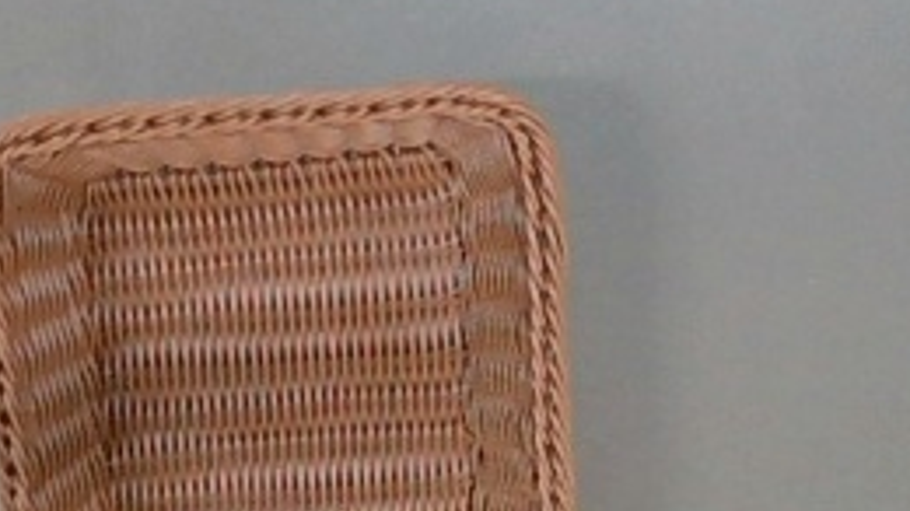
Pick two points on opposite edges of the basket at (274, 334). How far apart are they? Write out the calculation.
Real span ≈ 24.1 cm
Edges: (0, 500), (569, 459)
Apparent span = √((569 - 0)² + (500 - 459)²) = 570 px
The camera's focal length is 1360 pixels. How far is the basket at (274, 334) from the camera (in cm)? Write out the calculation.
Depth = focal length · real span / apparent span = 1360 · 24.1 / 570 = 57.5 cm
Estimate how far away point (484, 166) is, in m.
0.582
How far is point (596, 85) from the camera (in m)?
0.605
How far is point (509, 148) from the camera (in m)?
0.556
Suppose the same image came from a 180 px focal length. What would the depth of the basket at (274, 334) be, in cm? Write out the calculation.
Depth = focal length · real span / apparent span = 180 · 24.1 / 570 = 7.6 cm
